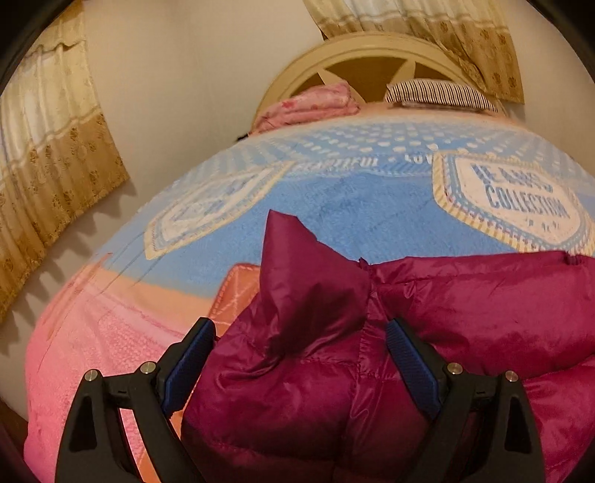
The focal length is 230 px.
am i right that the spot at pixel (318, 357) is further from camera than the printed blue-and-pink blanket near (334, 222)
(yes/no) no
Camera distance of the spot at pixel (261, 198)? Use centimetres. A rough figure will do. 35 centimetres
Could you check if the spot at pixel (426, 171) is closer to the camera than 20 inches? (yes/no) yes
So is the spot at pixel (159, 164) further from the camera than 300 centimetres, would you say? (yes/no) no
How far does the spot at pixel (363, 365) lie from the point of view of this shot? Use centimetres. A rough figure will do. 9 centimetres
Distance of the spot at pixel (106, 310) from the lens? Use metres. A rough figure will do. 0.24 metres
